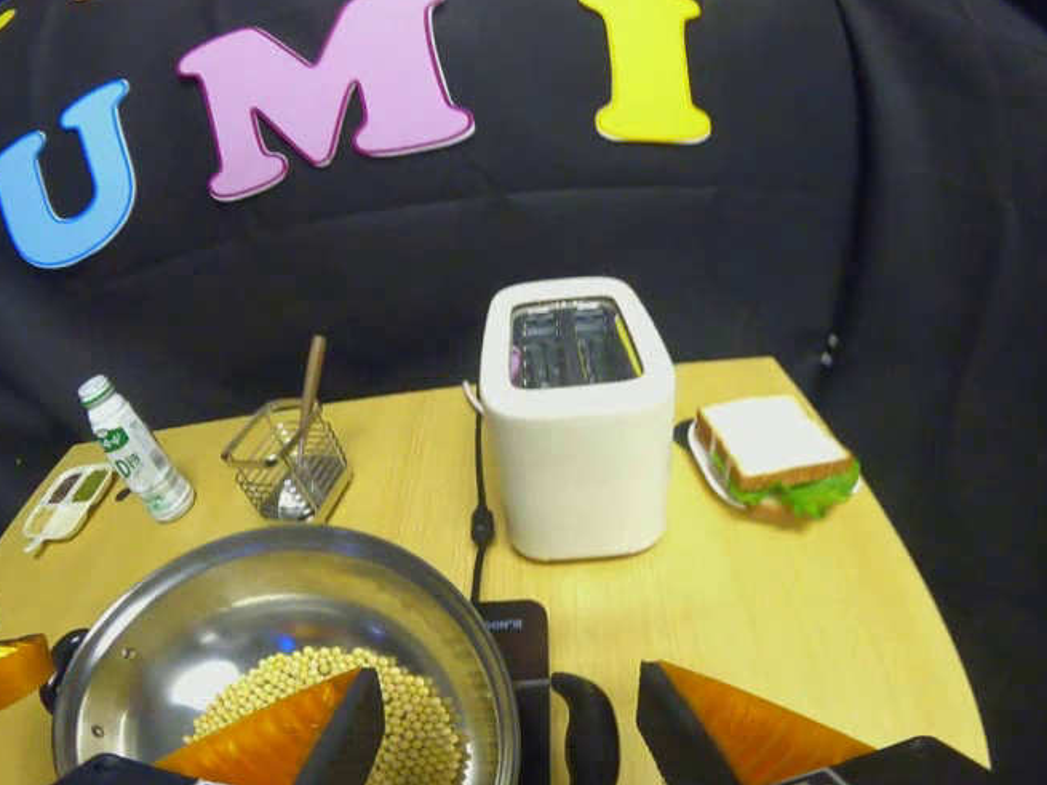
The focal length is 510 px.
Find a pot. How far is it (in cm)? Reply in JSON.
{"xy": [290, 587], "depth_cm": 29.6}
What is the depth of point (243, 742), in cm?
9.2
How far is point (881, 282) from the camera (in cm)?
60.2
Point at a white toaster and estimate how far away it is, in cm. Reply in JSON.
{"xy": [574, 363], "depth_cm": 33.9}
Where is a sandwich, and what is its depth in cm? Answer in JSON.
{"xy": [766, 443], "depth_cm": 38.3}
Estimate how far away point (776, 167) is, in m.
0.546
